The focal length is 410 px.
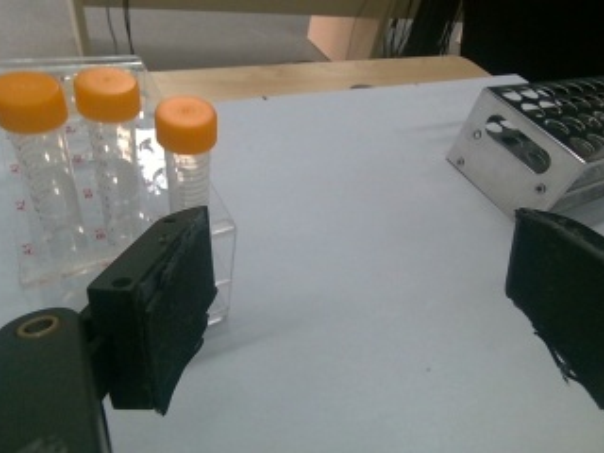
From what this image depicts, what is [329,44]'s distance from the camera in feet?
7.048

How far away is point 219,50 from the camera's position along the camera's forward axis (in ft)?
6.574

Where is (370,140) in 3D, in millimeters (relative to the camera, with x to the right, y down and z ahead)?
(64, -79, 377)

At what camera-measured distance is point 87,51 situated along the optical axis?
4.657 feet

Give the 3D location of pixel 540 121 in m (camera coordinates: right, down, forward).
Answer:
(0.180, -0.079, 0.301)

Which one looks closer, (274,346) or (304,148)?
(274,346)

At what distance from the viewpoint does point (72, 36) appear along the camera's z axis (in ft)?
5.999

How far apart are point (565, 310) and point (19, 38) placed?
2202mm

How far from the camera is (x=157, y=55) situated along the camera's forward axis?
1844 mm

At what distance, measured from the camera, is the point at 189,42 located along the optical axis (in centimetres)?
199.4

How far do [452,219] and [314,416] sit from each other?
192mm

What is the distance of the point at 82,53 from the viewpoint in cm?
141.6

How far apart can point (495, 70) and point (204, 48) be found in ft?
4.375

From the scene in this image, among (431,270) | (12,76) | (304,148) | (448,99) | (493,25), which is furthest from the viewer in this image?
(493,25)

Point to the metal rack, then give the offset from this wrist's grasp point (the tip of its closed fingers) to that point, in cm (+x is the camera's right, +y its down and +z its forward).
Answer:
(531, 159), offset (16.2, -5.4, 19.6)

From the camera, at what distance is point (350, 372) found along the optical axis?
21.6 centimetres

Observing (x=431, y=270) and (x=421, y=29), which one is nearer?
(x=431, y=270)
